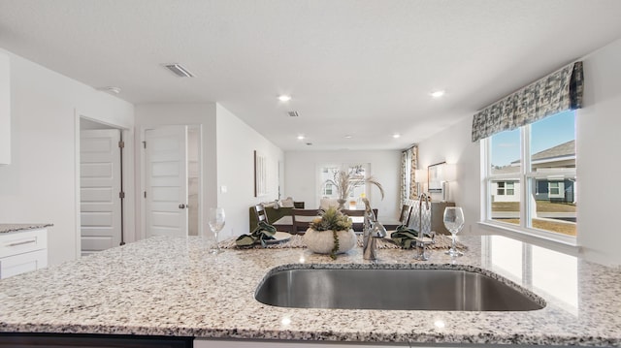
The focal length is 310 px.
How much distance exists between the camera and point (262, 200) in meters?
6.86

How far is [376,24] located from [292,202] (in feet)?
21.2

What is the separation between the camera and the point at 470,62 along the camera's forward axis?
2668 millimetres

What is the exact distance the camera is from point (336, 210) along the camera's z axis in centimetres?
141

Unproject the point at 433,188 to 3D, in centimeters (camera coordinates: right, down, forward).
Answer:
(252, 30, 641)

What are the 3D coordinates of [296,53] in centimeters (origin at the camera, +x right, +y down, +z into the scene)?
(-11, -96, 249)

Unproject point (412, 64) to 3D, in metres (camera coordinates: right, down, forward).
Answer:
(0.89, -0.95, 2.71)

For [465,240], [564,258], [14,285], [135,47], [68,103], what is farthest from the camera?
[68,103]

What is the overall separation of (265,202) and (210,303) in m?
6.39

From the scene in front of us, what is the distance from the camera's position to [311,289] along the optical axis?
127 cm

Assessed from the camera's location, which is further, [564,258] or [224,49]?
[224,49]

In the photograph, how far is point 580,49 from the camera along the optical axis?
8.10 feet

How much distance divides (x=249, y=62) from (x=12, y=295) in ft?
7.33

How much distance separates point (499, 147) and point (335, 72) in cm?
286

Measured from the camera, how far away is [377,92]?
3559 millimetres

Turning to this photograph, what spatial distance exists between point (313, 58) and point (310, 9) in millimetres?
722

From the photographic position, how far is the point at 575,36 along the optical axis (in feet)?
7.33

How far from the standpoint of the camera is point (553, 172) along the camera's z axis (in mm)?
3256

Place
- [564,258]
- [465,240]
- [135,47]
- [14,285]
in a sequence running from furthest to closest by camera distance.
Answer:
[135,47] → [465,240] → [564,258] → [14,285]

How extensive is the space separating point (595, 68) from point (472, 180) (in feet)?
8.33

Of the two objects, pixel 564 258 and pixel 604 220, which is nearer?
pixel 564 258

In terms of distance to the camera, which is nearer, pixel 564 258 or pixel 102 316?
pixel 102 316

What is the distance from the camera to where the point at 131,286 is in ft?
3.21
